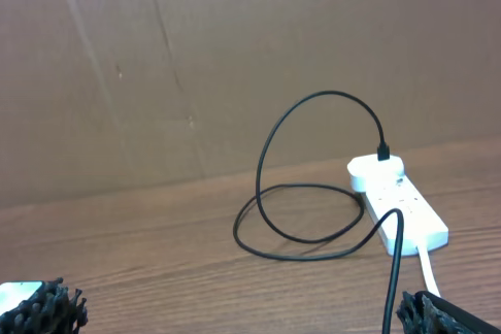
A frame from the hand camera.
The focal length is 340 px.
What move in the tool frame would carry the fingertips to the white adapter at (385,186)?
0.176 meters to the right, 0.111 meters down, 0.323 meters forward
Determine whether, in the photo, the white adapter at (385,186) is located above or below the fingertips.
above
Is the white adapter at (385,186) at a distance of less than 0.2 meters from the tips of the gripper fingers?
nope
